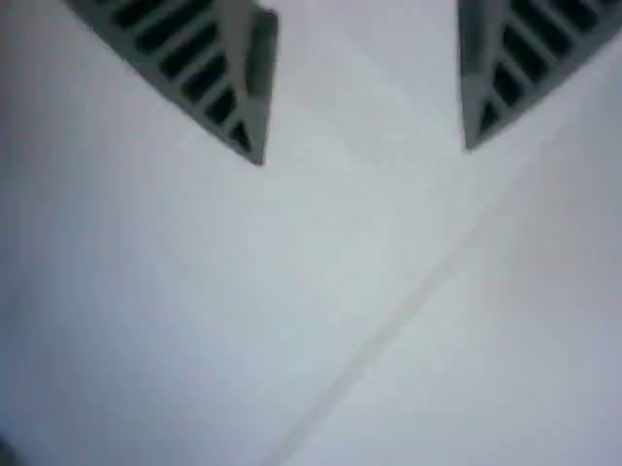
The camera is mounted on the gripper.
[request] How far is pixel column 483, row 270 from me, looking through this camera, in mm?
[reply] 217 mm
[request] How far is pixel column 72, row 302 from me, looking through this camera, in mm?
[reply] 140 mm
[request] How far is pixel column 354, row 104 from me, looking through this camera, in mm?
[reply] 199 mm
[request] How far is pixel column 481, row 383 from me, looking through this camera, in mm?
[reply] 204 mm
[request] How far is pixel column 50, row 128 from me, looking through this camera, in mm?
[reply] 145 mm
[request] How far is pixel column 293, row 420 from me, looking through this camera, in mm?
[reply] 164 mm
